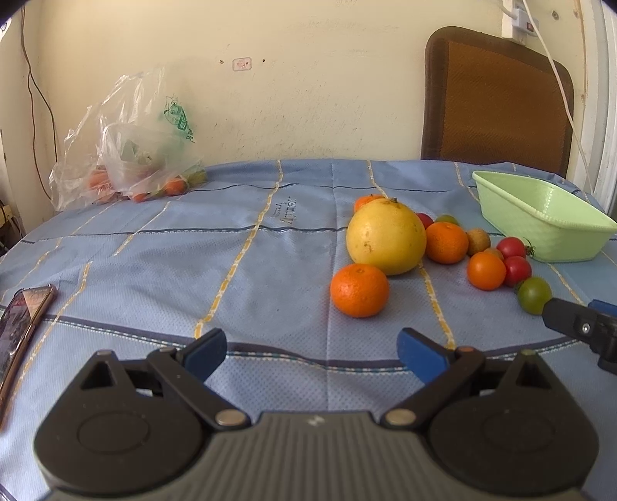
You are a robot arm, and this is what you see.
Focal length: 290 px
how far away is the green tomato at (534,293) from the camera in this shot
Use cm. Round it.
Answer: 17
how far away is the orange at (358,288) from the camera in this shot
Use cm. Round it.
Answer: 18
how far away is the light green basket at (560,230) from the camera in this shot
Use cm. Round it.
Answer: 20
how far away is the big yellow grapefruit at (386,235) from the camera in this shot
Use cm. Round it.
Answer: 20
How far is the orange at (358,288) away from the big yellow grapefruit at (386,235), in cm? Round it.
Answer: 5
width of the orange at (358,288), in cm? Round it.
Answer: 4
